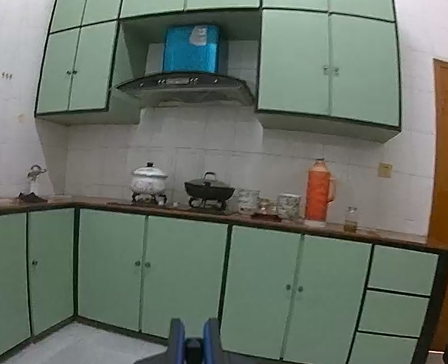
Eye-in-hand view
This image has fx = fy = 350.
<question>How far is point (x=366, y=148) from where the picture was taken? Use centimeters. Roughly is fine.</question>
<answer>Close to 213 cm.</answer>
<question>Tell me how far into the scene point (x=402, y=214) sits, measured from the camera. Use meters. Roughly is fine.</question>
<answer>It's 2.06 m away.</answer>
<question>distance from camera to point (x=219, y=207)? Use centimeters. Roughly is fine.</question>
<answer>That's 205 cm.</answer>
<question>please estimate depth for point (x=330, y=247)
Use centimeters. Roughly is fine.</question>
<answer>163 cm or so.</answer>
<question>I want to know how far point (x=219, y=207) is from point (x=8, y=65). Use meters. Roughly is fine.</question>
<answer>Looks like 1.69 m.</answer>
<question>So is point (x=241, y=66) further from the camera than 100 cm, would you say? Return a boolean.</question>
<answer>True</answer>
